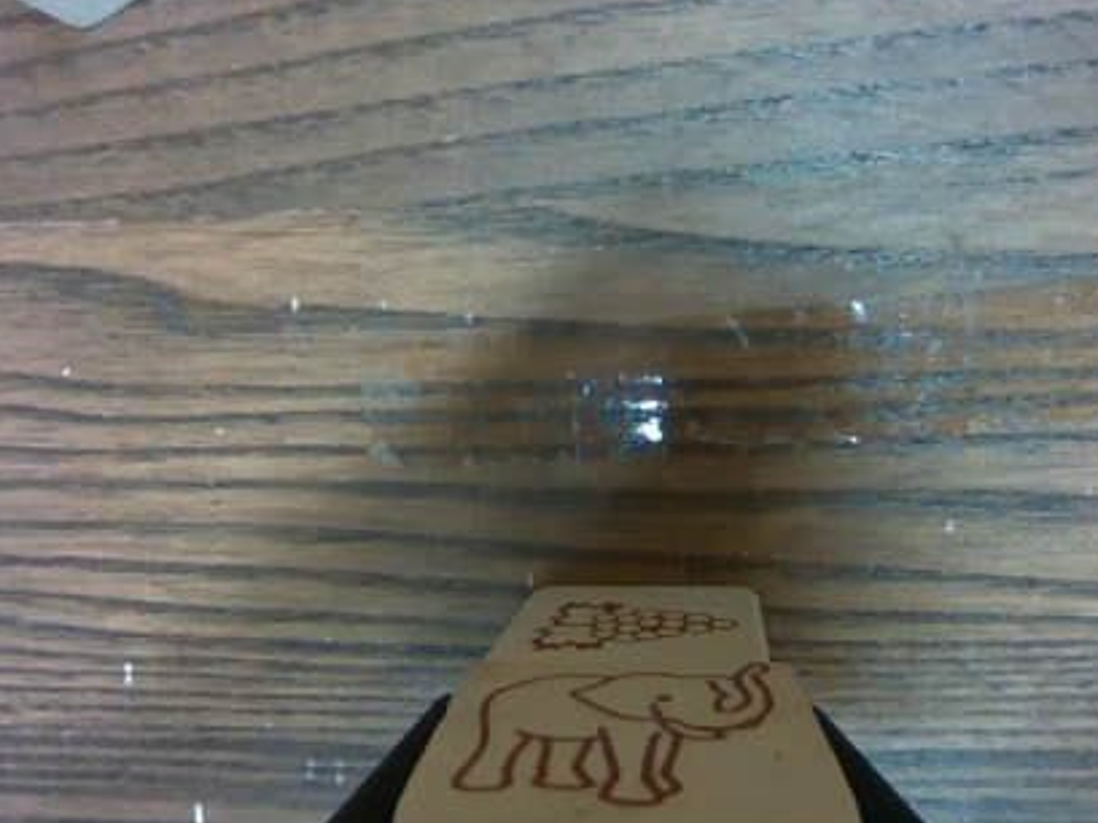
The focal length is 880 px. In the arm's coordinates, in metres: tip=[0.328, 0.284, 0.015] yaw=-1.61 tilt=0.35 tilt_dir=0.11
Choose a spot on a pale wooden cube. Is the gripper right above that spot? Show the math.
Pale wooden cube: pixel (623, 792)
Going straight down, the gripper lands at: (662, 674)
Offset right in the image ≈ 0.000 m
Offset up in the image ≈ 0.012 m (as if seen from straight overhead; perspective puts the point's pixel below the landing spot)
Image right, in the arm's axes = (cos(yaw), sin(yaw)) = (cos(-1.61), sin(-1.61)) = (-0.039, -0.999)
Image up, in the arm's axes = (-sin(yaw), cos(yaw)) = (0.999, -0.039)
Move = offset right × image right + offset up × image up = 0.000 × (-0.039, -0.999) + 0.012 × (0.999, -0.039) = (0.012, 0.000) m
Target = tip + move = (0.328, 0.284) + (0.012, 0.000) = (0.340, 0.284) m
Length of the move = √(0.012² + 0.000²) = 0.012 m
Lined up (within 0.02 m)? 0.012 < 0.02, so yes
